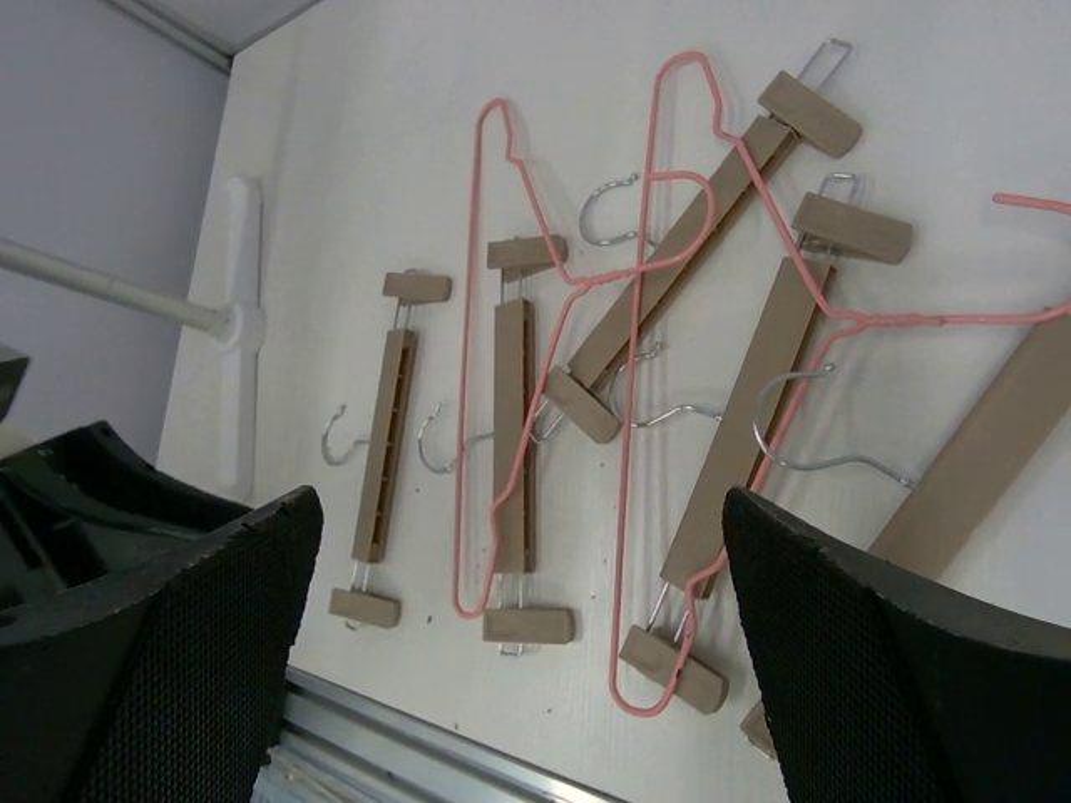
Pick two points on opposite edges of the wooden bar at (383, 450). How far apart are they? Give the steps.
Physical size ≈ 18.4 cm
Edge pixels: (366, 560), (404, 329)
Size in the image = √((404 - 366)² + (560 - 329)²) = 234 px
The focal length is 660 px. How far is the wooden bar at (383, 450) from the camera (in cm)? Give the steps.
Distance = focal length × physical size / size in the image = 660 × 18.4 / 234 = 51.9 cm
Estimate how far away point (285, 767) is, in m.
0.530
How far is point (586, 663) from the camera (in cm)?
39.3
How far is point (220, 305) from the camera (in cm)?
75.4
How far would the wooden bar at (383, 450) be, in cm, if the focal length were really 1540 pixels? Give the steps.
Distance = focal length × physical size / size in the image = 1540 × 18.4 / 234 = 121.1 cm
